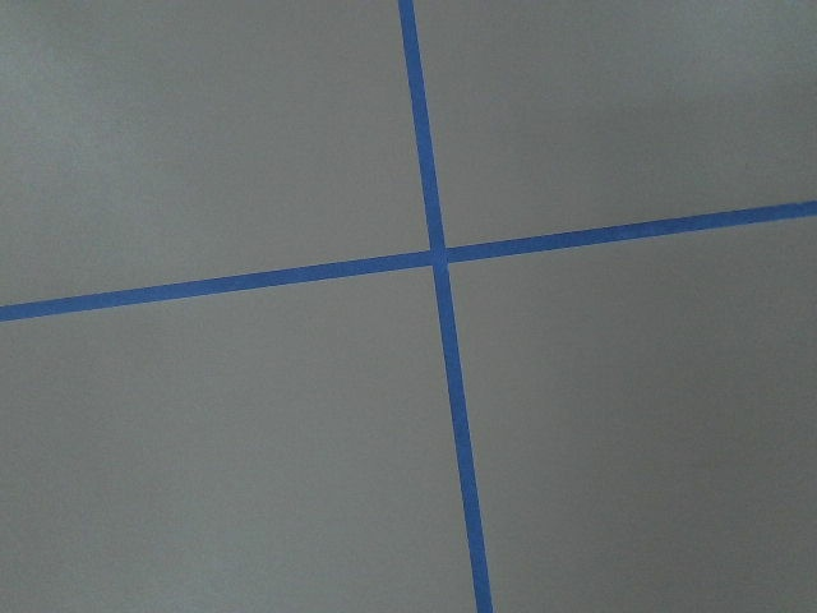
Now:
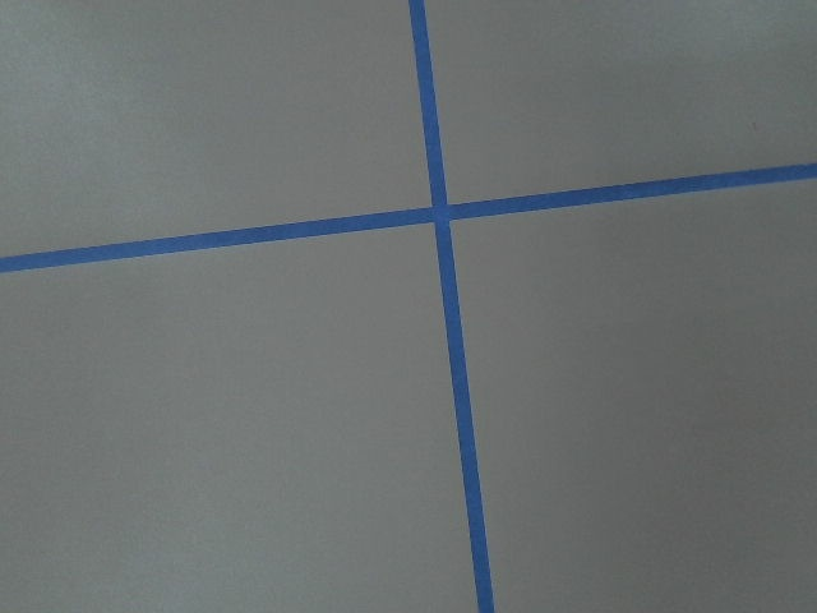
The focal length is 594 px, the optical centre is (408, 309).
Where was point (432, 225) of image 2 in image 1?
[430, 268]
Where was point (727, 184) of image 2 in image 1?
[720, 224]
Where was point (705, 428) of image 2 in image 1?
[704, 466]
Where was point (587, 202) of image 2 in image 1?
[583, 243]
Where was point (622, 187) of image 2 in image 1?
[617, 228]
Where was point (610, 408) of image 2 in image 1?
[610, 447]
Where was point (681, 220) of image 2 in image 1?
[676, 260]
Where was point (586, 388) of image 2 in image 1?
[586, 428]
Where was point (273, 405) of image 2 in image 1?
[276, 448]
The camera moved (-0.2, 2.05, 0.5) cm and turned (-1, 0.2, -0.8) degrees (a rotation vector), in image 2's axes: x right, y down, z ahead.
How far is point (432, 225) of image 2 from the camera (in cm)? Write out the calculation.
Match in image 1: (430, 268)
Lens distortion: small
Corrected for the turn = (430, 268) rotated by (1, -0.2, 0.8) degrees = (429, 258)
Shift in y = 258 - 225 = 33 px
Pixels from centre = 258 - 309 = -51 px
Depth = (focal length · move down - pixels from centre · move ahead) / shift = (594 · 2.05 - (-51) · 0.5) / 33 = (1217.7 - (-25.5)) / 33 = 1243.2 / 33 = 37.7 cm
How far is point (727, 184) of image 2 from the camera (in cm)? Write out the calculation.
Match in image 1: (720, 224)
Lens distortion: small
Corrected for the turn = (720, 224) rotated by (1, -0.2, 0.8) degrees = (719, 218)
Shift in y = 218 - 184 = 34 px
Pixels from centre = 218 - 309 = -91 px
Depth = (focal length · move down - pixels from centre · move ahead) / shift = (594 · 2.05 - (-91) · 0.5) / 34 = (1217.7 - (-45.5)) / 34 = 1263.2 / 34 = 37.2 cm
